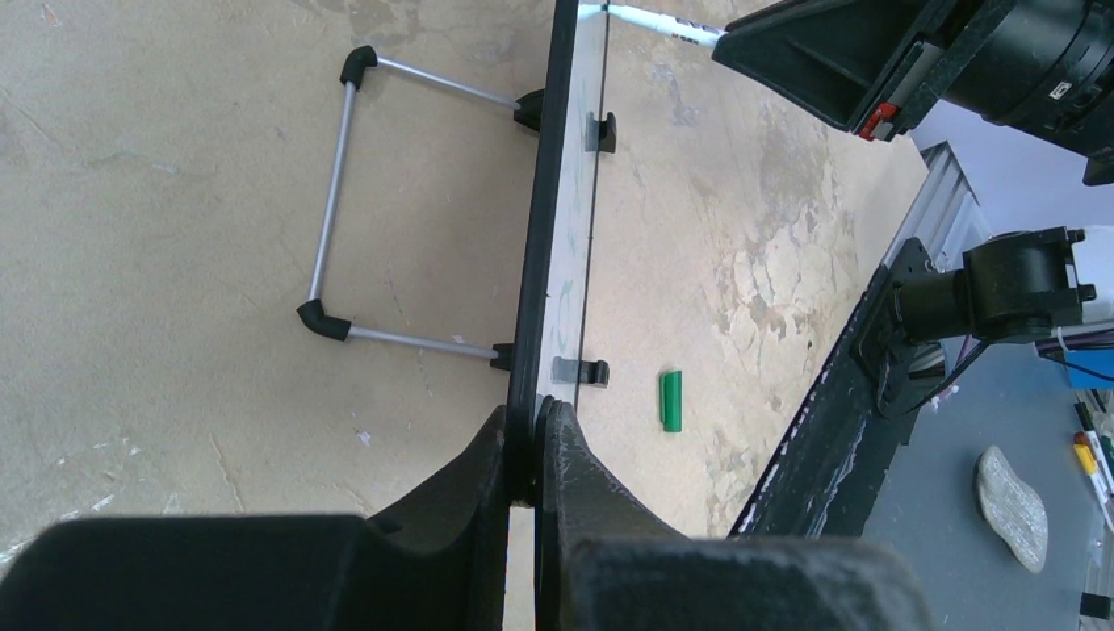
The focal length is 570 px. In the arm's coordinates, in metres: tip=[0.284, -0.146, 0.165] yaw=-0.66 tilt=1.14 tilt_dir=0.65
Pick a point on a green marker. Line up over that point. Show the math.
Green marker: at (670, 380)
Where the gripper would land: (389, 436)
Offset right in the image ≈ 0.186 m
Offset up in the image ≈ 0.043 m
Image right, in the arm's axes = (cos(yaw), sin(yaw)) = (cos(-0.66), sin(-0.66)) = (0.790, -0.613)
Image up, in the arm's axes = (-sin(yaw), cos(yaw)) = (0.613, 0.790)
Move = offset right × image right + offset up × image up = 0.186 × (0.790, -0.613) + 0.043 × (0.613, 0.790) = (0.173, -0.080) m
Goal = tip + move = (0.284, -0.146) + (0.173, -0.080) = (0.457, -0.226) m
Length of the move = √(0.173² + (-0.080)²) = 0.191 m
Already lined up (within 0.02 m)? 0.191 ≥ 0.02, so no
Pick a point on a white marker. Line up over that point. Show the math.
White marker: at (674, 29)
Where the gripper would land: (389, 436)
Offset right in the image ≈ 0.107 m
Offset up in the image ≈ 0.211 m
Image right, in the arm's axes = (cos(yaw), sin(yaw)) = (cos(-0.66), sin(-0.66)) = (0.790, -0.613)
Image up, in the arm's axes = (-sin(yaw), cos(yaw)) = (0.613, 0.790)
Move = offset right × image right + offset up × image up = 0.107 × (0.790, -0.613) + 0.211 × (0.613, 0.790) = (0.214, 0.101) m
Goal = tip + move = (0.284, -0.146) + (0.214, 0.101) = (0.498, -0.045) m
Length of the move = √(0.214² + 0.101²) = 0.237 m
Already lined up (within 0.02 m)? 0.237 ≥ 0.02, so no
